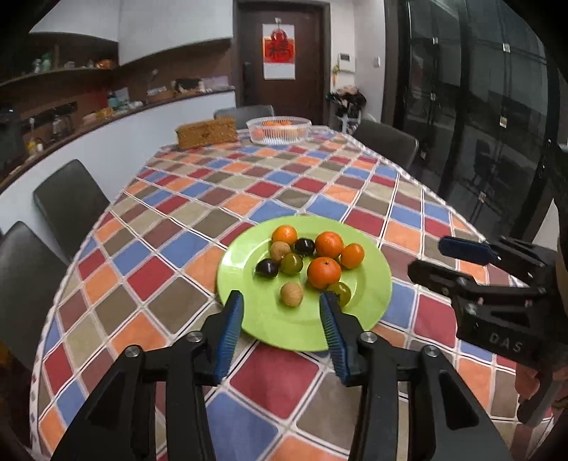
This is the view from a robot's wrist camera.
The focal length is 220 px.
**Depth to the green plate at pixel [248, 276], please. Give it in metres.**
0.270 metres

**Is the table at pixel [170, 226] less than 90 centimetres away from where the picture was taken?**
yes

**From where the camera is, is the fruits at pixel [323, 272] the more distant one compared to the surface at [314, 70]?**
no

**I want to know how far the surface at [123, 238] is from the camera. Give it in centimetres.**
35.3 centimetres

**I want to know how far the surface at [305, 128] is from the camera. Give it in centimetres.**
76.3 centimetres

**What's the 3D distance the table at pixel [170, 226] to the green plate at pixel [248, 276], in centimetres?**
21.0 centimetres

